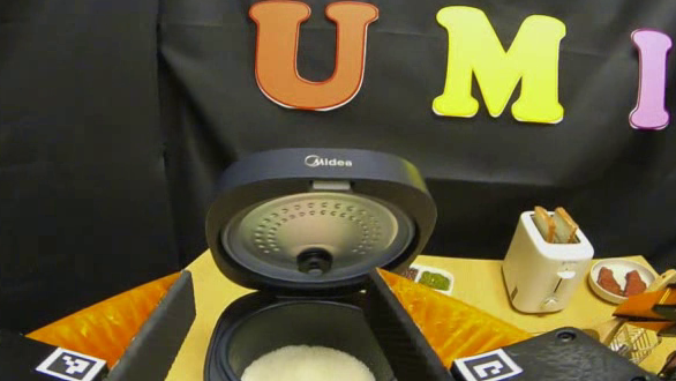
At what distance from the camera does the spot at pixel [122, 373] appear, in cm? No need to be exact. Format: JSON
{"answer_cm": 7}
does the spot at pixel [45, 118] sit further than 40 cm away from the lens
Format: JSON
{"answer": true}
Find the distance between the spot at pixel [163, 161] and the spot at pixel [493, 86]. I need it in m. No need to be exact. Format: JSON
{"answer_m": 0.90}
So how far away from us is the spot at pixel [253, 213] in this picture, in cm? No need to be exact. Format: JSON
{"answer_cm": 34}
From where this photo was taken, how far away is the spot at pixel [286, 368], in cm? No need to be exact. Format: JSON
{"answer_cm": 43}
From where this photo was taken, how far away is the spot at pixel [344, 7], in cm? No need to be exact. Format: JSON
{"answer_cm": 79}
